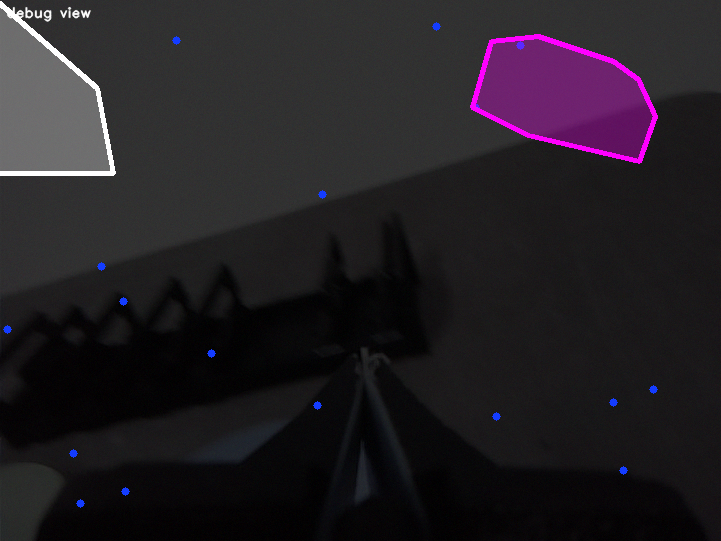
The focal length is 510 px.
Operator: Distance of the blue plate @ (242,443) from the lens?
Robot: The blue plate @ (242,443) sits about 38.2 cm away.
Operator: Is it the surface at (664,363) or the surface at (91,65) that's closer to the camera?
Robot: The surface at (664,363), it seems.
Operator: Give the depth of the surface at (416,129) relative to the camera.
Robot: It's about 72.8 cm away.
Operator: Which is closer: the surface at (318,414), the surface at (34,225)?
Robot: the surface at (318,414)
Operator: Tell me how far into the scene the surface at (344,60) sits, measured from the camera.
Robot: 68.4 cm.
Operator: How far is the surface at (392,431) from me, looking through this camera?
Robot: About 9.0 cm.
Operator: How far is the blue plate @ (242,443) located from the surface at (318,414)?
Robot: Approximately 31.6 cm.
